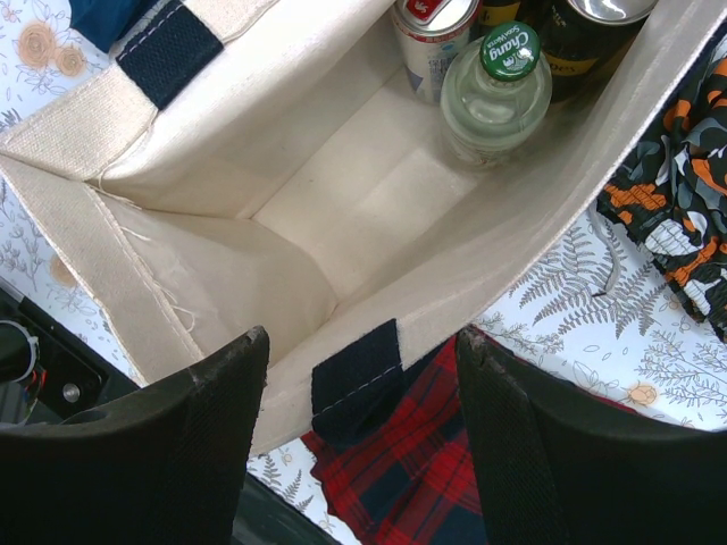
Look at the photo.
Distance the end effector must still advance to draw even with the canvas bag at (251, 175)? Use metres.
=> 0.185 metres
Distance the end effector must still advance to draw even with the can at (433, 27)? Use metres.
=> 0.181 metres
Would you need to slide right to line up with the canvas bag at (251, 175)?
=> No
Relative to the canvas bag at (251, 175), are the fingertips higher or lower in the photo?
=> Lower
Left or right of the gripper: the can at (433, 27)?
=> Right
